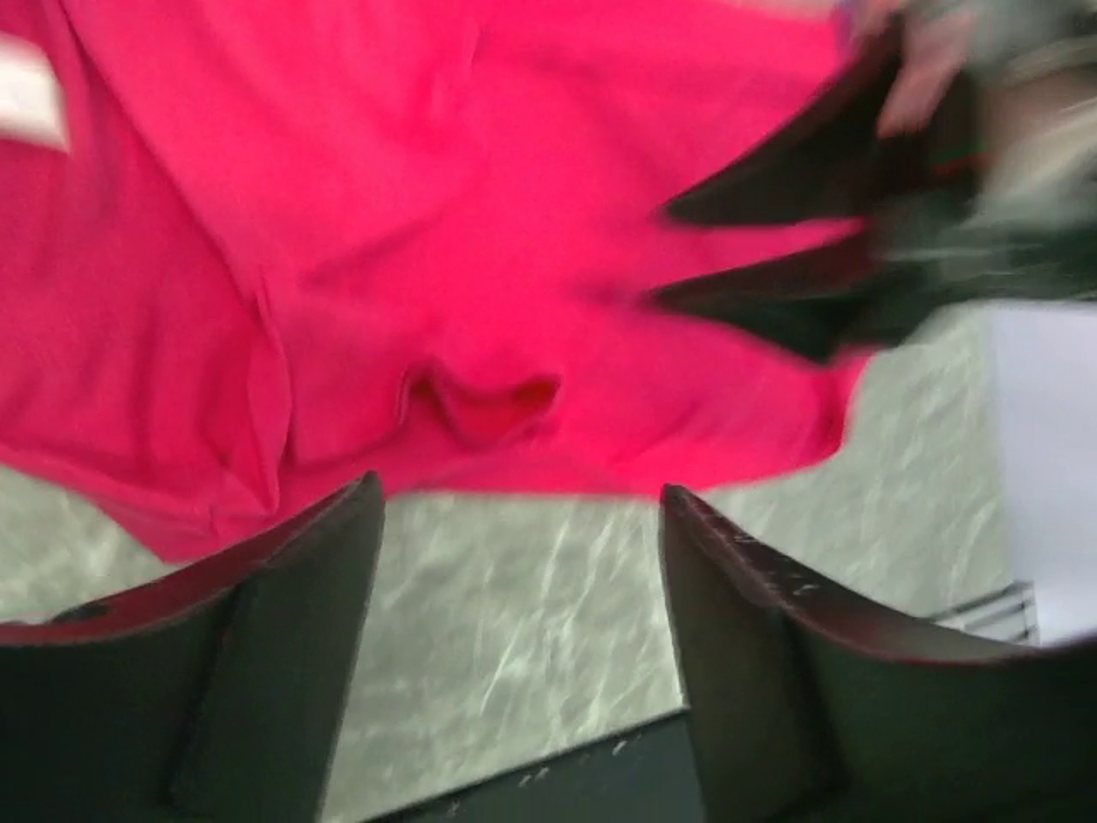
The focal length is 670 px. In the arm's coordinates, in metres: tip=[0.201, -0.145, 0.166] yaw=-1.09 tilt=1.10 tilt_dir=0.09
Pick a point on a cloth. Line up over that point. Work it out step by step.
Cloth: pixel (336, 240)
Spot straight below the gripper: (298, 484)
Error right in the image ~ 0.010 m
Error up in the image ~ 0.106 m
Image right, in the arm's axes = (cos(yaw), sin(yaw)) = (cos(-1.09), sin(-1.09)) = (0.462, -0.887)
Image up, in the arm's axes = (-sin(yaw), cos(yaw)) = (0.887, 0.462)
Move = error right * image right + error up * image up = 0.010 * (0.462, -0.887) + 0.106 * (0.887, 0.462) = (0.099, 0.040) m
Goal = tip + move = (0.201, -0.145) + (0.099, 0.040) = (0.300, -0.105) m
Distance to move = sqrt(0.099**2 + 0.040**2) = 0.107 m
Already lined up (within 0.02 m)? 0.107 >= 0.02, so no
